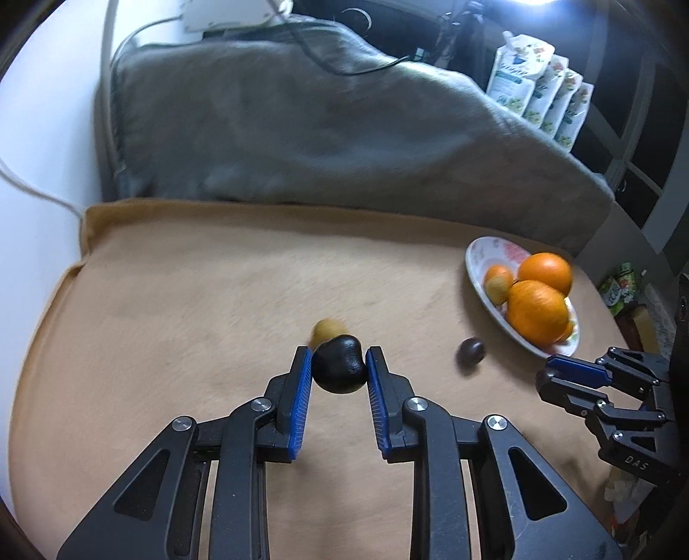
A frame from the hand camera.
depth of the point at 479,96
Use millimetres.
About 205 mm
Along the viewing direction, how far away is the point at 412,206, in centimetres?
About 28.5 cm
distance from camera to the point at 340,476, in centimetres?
About 13.0 cm
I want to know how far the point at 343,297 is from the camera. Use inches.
About 8.8 in
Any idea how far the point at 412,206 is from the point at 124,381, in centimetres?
About 32.1 cm
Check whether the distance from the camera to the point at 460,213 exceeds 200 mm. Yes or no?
Yes
